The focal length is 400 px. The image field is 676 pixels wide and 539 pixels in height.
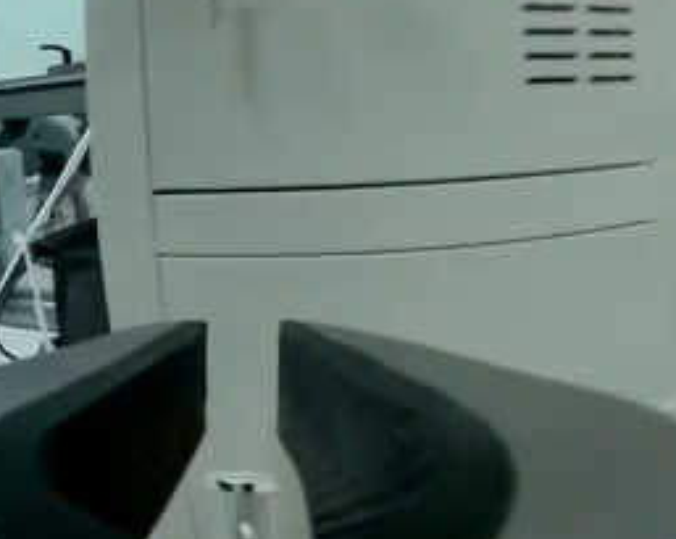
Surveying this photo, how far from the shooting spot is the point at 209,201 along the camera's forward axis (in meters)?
0.170

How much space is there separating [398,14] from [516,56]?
0.191 feet

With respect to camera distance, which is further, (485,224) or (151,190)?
(485,224)

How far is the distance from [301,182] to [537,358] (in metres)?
0.166

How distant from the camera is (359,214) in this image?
0.593ft

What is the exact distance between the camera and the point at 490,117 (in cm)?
16.9

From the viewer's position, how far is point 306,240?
0.183 meters

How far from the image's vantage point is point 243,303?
0.194 m

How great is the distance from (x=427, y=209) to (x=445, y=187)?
0.012 meters

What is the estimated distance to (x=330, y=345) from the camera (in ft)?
0.384

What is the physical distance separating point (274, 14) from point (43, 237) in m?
0.691

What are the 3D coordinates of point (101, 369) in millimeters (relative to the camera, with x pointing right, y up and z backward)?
(-49, -25, -79)

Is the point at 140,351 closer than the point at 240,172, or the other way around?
the point at 140,351

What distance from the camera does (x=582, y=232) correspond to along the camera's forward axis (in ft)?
0.656

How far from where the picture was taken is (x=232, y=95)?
0.498ft

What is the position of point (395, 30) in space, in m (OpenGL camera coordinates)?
(0.029, 0.097, -0.148)

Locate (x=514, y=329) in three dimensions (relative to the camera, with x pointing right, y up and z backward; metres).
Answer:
(0.092, -0.035, -0.219)

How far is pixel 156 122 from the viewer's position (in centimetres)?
15.3

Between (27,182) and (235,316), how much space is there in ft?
3.840

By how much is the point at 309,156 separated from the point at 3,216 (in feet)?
4.307

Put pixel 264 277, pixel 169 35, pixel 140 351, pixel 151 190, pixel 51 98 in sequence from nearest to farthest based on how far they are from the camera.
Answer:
pixel 140 351 < pixel 169 35 < pixel 151 190 < pixel 264 277 < pixel 51 98

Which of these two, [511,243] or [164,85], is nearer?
[164,85]

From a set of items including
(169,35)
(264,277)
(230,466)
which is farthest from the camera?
(230,466)
